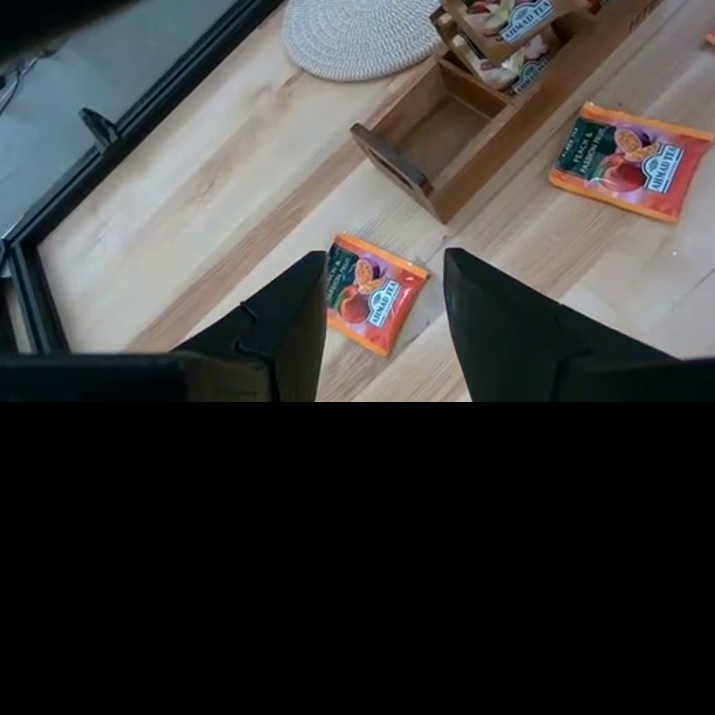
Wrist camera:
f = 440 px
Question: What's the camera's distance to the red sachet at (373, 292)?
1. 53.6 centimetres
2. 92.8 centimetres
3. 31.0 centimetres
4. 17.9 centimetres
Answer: 3

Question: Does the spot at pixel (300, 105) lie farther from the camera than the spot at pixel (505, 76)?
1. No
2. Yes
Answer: 2

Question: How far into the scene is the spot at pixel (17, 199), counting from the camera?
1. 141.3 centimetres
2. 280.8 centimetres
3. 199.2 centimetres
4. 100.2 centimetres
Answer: 3

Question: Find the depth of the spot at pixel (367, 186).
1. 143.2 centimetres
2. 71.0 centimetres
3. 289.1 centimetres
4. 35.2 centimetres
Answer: 4

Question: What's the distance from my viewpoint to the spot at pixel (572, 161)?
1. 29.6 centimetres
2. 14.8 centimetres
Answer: 1

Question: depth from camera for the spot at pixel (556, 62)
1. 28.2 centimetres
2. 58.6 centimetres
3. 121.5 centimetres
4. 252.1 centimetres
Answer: 1

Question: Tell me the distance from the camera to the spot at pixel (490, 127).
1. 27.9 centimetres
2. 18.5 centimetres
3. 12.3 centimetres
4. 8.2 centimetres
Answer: 1

